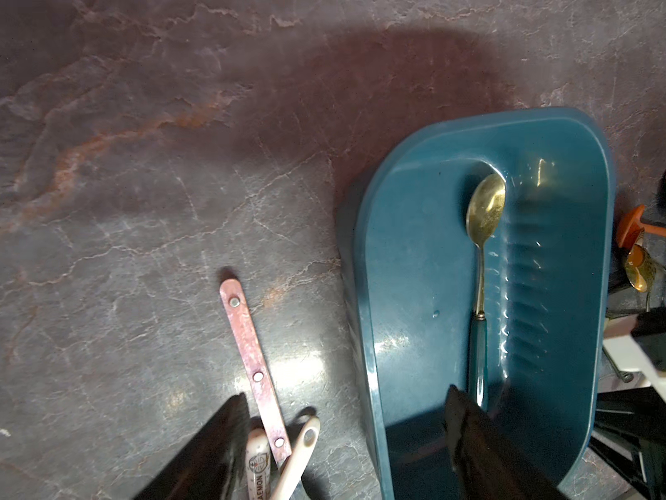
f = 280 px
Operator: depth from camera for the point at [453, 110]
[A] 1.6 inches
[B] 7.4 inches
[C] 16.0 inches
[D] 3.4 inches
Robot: [B] 7.4 inches
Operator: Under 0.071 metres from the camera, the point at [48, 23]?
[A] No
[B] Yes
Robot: [A] No
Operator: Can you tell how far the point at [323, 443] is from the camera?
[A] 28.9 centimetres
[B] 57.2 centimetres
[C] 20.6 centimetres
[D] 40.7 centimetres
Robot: [C] 20.6 centimetres
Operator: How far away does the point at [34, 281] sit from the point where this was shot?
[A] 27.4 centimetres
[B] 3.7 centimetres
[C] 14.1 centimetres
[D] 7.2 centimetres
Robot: [C] 14.1 centimetres
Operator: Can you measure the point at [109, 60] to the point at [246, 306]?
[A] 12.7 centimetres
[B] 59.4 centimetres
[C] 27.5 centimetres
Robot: [A] 12.7 centimetres
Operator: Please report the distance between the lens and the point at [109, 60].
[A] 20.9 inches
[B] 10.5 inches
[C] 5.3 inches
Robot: [C] 5.3 inches
